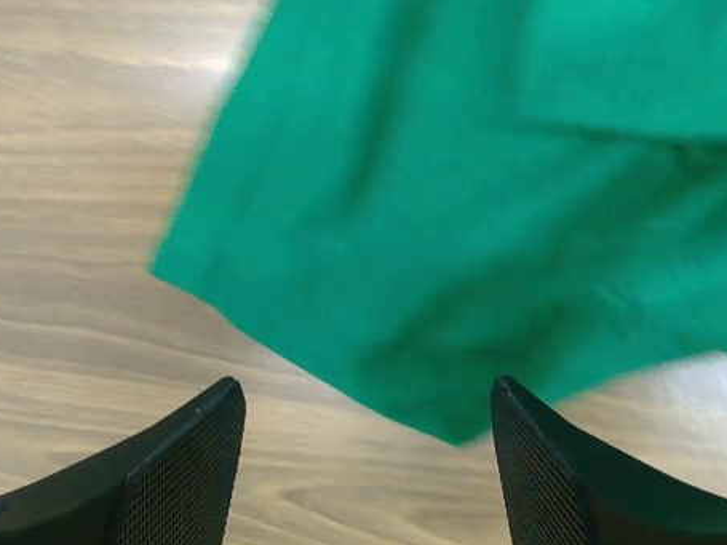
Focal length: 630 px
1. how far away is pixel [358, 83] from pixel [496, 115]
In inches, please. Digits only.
1.6
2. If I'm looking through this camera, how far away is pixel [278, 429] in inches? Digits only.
8.3
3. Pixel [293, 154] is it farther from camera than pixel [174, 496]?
Yep.
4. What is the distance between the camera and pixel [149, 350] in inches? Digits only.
8.7
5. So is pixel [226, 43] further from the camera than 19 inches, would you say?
Nope.
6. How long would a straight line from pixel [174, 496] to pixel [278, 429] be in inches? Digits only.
4.3
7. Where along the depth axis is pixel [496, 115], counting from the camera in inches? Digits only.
6.7
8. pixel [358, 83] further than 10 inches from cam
Nope.
